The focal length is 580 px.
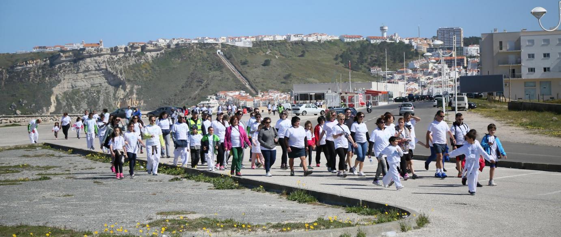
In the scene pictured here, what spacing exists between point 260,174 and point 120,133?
12.5 ft

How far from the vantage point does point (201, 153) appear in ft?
54.9

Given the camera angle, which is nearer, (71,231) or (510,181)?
(71,231)

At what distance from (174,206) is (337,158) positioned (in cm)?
888

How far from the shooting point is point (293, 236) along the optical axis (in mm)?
7156

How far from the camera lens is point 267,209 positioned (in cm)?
986

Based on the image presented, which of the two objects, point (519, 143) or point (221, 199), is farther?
point (519, 143)

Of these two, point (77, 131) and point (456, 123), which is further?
point (77, 131)

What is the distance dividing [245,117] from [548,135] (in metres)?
33.5

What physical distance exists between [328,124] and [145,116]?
167 feet

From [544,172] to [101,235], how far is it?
1113 centimetres

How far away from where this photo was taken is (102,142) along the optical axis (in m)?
20.8

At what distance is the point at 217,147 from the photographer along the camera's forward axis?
15453 mm

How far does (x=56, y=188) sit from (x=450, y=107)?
59.6 meters

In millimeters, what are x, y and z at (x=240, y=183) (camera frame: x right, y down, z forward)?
(-933, 1491, 13289)

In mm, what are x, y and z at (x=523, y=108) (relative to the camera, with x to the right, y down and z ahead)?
(20039, -805, 47531)

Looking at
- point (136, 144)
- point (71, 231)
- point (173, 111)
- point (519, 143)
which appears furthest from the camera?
point (173, 111)

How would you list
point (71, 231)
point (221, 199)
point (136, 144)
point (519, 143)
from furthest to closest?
point (519, 143) → point (136, 144) → point (221, 199) → point (71, 231)

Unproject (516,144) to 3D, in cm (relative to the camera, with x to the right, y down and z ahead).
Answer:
(897, 100, 2186)

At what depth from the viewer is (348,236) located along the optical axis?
7230mm

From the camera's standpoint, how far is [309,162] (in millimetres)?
15969

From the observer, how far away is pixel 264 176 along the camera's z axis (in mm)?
14023

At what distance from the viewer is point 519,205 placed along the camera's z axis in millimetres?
9461
